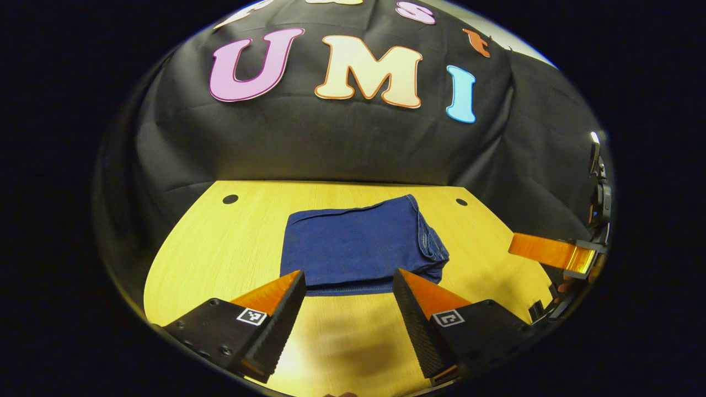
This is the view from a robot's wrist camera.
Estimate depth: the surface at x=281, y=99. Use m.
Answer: 0.375 m
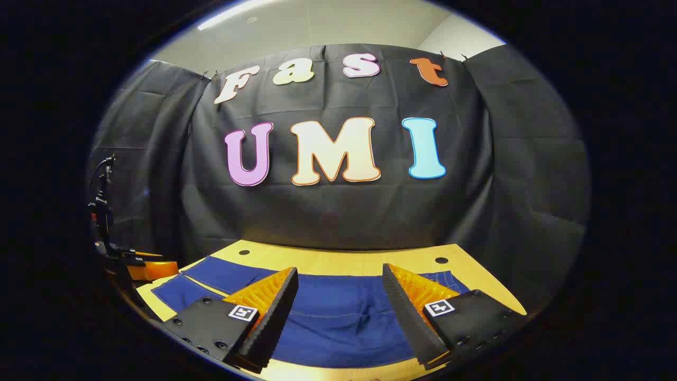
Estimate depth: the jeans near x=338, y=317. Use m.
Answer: 0.327 m
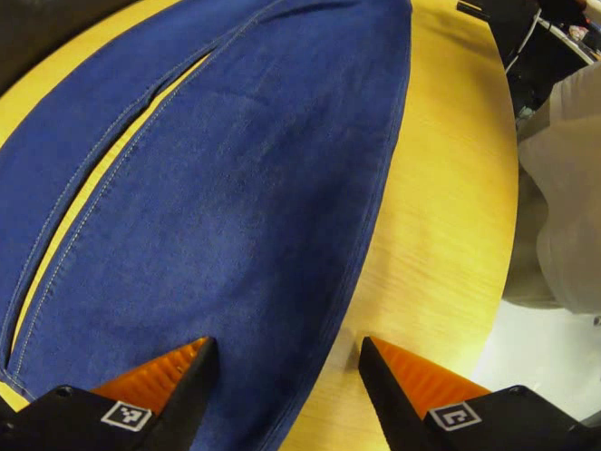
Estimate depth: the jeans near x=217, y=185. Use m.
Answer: 0.180 m
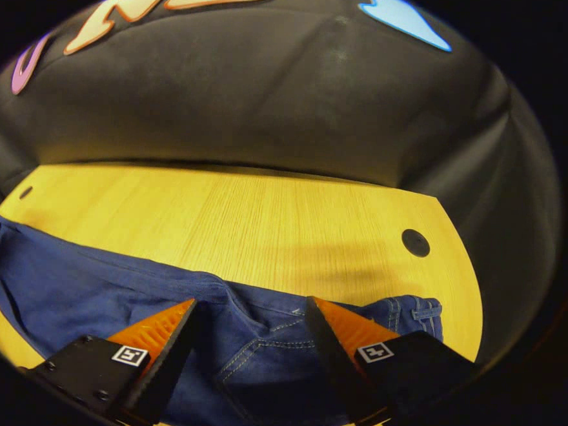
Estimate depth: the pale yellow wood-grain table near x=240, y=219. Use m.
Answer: 0.273 m
